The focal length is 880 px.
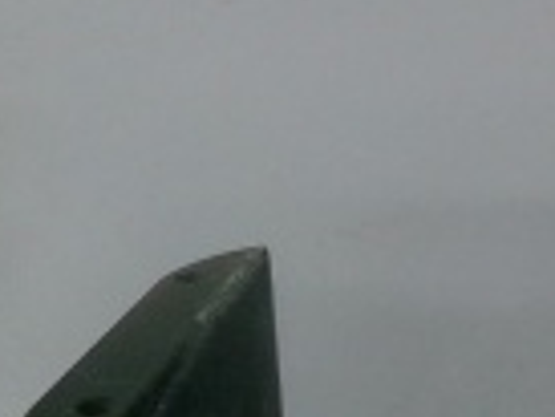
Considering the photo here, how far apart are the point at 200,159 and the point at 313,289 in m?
0.040

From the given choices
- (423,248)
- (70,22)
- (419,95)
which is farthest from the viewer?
(70,22)

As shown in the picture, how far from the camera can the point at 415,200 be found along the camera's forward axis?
0.493 feet

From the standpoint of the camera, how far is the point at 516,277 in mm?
134

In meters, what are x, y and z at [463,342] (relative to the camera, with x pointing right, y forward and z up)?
(0.028, 0.129, -0.020)

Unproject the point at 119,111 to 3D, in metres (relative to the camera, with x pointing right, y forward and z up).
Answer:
(-0.029, 0.189, 0.019)

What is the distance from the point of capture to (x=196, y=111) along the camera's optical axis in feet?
0.597

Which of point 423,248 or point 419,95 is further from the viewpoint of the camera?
point 419,95

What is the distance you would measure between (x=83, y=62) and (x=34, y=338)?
0.230 feet

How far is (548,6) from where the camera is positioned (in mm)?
172

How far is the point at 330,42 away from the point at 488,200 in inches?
2.21

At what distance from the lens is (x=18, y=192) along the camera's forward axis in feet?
0.596

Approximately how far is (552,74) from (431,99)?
0.91 inches

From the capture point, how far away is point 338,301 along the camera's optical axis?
14.2cm

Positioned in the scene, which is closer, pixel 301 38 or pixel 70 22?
pixel 301 38

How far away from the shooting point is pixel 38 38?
0.214m

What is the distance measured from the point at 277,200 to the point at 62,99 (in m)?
0.060

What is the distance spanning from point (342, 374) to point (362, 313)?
0.036 feet

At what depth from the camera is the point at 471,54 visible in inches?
6.68

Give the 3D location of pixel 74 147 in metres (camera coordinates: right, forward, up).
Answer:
(-0.037, 0.185, 0.011)

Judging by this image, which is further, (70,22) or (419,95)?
(70,22)

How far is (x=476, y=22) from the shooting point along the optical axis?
0.175m

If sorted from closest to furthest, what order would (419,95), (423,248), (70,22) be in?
(423,248) < (419,95) < (70,22)
